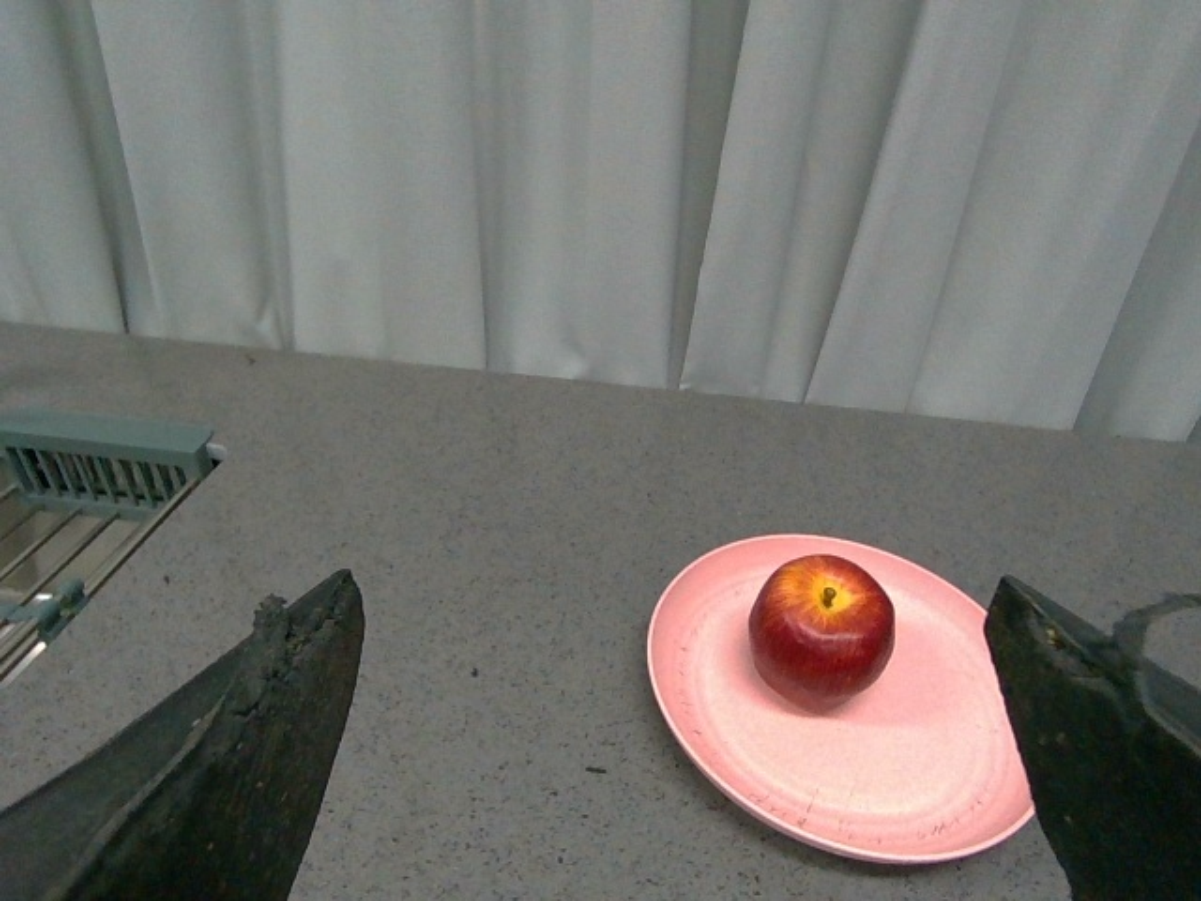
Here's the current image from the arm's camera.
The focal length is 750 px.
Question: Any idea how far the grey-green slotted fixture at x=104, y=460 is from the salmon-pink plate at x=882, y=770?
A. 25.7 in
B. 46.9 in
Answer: A

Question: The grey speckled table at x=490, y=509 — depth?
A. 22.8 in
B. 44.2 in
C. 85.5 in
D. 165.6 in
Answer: A

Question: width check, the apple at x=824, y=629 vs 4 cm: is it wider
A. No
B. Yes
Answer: B

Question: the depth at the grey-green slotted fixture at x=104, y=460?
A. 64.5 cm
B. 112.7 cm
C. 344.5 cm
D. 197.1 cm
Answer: A

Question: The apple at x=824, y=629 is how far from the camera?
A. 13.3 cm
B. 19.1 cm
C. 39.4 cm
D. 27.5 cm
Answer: C

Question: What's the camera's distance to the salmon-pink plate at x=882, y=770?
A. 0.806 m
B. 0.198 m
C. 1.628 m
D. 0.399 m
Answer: D

